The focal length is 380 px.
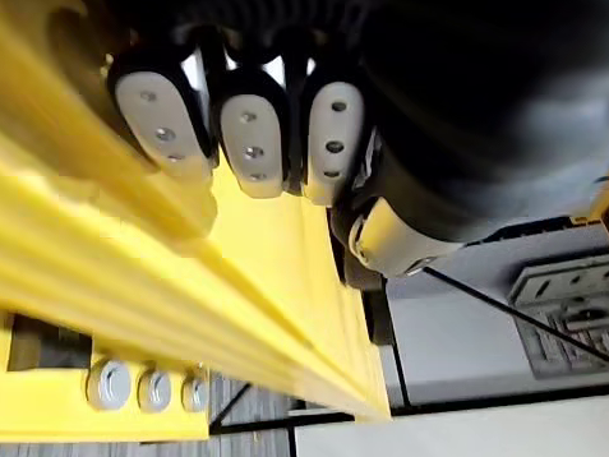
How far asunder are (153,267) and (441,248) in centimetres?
7.3

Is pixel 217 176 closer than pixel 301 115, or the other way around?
pixel 301 115

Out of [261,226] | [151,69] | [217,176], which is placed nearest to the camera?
[151,69]

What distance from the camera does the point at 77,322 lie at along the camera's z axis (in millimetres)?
108

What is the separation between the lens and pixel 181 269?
0.11 metres

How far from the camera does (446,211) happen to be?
69 mm

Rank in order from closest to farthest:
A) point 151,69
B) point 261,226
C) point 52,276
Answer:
point 151,69
point 52,276
point 261,226

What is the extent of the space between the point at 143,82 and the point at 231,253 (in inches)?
2.80

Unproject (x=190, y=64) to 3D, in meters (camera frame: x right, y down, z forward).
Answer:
(-0.021, -0.031, 0.075)

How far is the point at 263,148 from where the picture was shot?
89 millimetres

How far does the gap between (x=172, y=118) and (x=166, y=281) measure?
48 millimetres

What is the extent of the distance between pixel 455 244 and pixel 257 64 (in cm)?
5.6

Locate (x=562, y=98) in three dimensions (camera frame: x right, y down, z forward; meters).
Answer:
(0.033, -0.017, 0.049)

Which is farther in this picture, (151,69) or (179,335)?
(179,335)

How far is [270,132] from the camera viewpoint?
84 millimetres

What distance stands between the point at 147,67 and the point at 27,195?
0.03 m

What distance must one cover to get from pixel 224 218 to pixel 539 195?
0.324 ft

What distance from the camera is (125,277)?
102 mm

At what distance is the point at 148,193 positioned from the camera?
0.10 metres

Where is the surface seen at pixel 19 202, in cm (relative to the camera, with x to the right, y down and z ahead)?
(-5.5, -0.5, 7.6)

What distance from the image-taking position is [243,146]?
0.290 ft

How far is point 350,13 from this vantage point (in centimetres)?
6.4

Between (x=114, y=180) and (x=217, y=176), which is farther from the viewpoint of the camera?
(x=217, y=176)
